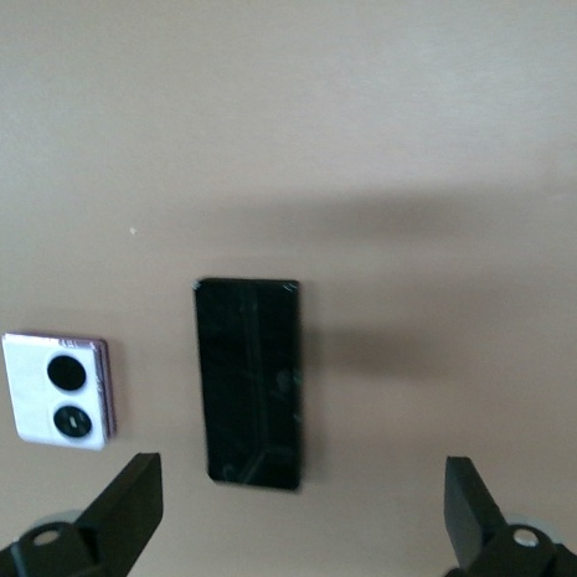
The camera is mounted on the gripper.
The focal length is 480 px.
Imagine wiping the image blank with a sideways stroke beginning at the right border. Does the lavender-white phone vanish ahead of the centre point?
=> No.
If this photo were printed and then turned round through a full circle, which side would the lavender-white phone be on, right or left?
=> Left.
